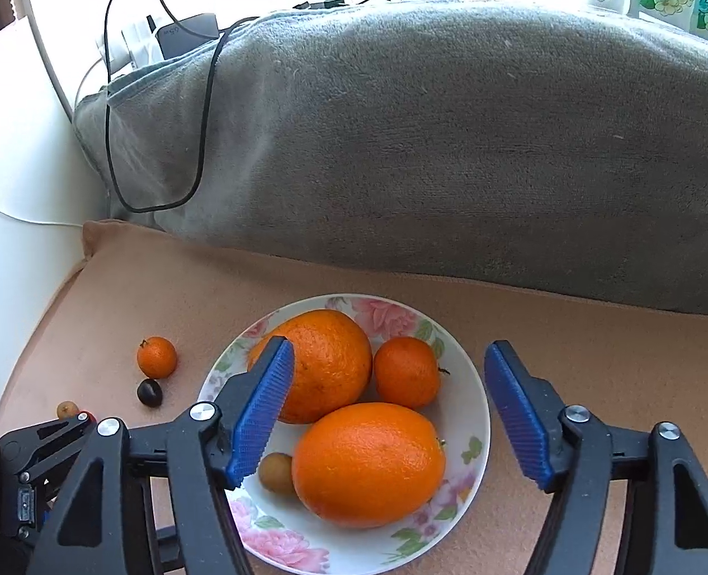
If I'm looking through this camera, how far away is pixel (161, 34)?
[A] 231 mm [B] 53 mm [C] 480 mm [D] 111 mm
A
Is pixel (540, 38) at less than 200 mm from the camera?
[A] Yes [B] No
A
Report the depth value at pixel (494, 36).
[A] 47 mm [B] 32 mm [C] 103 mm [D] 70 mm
C
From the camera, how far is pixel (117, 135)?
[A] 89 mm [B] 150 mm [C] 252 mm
C
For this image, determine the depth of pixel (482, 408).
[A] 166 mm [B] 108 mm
A
